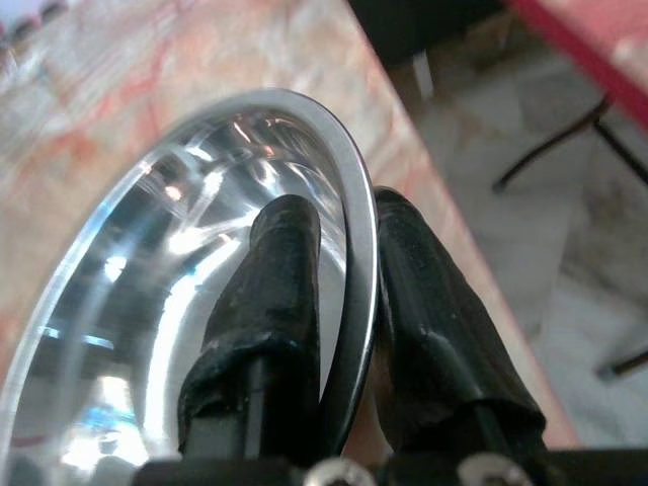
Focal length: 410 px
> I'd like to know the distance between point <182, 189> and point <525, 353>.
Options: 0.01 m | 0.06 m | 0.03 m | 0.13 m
0.13 m
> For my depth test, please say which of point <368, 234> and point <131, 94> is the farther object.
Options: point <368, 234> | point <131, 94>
point <131, 94>
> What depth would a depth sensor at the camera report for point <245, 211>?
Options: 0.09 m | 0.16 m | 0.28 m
0.16 m
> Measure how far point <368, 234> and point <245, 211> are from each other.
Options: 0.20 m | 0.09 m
0.09 m
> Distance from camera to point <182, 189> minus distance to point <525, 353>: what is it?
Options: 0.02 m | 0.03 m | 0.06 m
0.06 m
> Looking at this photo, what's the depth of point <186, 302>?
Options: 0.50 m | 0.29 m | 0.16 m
0.16 m
